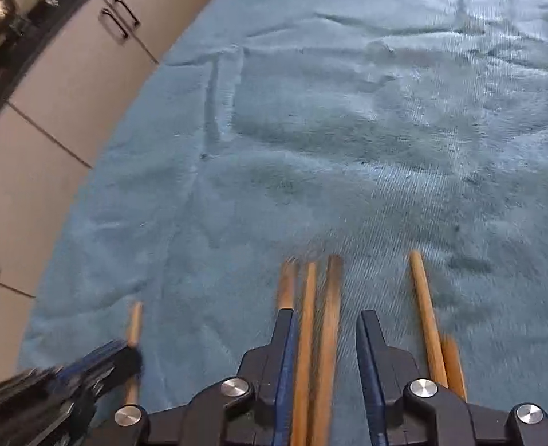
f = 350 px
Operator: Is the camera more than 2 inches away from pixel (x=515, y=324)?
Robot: yes
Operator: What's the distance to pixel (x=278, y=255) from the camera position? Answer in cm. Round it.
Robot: approximately 18 centimetres
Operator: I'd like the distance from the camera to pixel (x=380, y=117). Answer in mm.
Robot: approximately 195 millimetres
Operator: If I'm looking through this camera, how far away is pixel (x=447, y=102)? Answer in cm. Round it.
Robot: approximately 18 centimetres
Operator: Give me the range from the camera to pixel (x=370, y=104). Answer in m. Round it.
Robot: approximately 0.20 metres
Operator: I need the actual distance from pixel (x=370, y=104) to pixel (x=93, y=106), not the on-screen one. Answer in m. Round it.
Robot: approximately 0.90 metres
